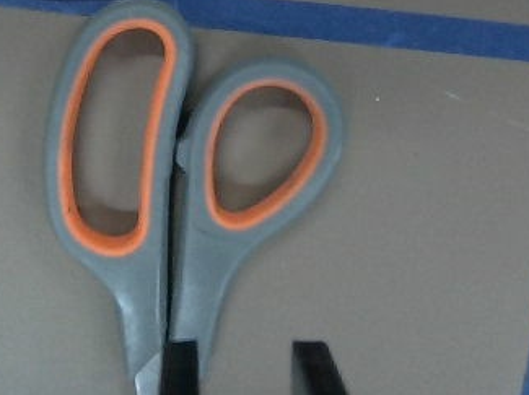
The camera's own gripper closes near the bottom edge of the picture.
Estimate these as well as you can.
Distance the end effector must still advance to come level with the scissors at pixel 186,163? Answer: 50mm
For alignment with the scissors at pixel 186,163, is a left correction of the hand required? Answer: Yes
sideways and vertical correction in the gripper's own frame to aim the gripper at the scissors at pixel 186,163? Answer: Left by 13mm, up by 40mm
